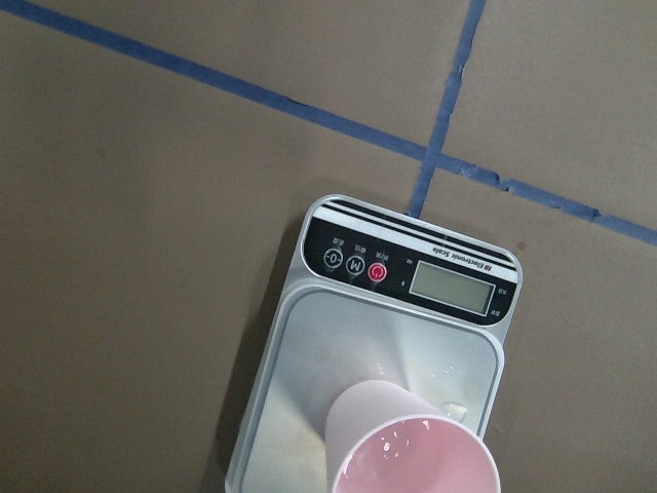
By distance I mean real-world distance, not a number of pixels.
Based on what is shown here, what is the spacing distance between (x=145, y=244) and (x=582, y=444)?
33.9 cm

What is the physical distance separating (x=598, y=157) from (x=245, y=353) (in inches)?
11.04

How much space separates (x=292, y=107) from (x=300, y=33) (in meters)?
0.047

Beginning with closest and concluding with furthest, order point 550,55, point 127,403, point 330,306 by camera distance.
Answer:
point 330,306
point 127,403
point 550,55

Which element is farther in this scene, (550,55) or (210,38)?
(550,55)

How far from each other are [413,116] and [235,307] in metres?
0.172

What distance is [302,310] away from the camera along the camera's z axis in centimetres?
28.1

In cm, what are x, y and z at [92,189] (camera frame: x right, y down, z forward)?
(-14.5, -3.7, 29.4)

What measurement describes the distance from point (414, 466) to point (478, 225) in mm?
162

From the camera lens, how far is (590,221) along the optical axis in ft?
1.114

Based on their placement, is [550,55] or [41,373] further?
[550,55]

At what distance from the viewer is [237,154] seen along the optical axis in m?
0.304

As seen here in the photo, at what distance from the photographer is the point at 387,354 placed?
0.948 ft

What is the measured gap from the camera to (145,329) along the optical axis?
11.90 inches

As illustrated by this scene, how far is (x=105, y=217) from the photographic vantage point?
0.295 m

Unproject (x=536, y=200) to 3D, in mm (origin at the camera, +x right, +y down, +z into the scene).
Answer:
(145, -34, 333)

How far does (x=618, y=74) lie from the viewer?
0.335m

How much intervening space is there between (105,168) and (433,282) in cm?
21.7

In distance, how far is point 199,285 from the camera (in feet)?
1.002

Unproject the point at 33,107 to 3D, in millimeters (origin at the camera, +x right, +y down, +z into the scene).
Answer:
(-178, -85, 286)

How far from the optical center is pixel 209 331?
12.12 inches

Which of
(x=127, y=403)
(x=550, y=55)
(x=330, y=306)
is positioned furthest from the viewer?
(x=550, y=55)
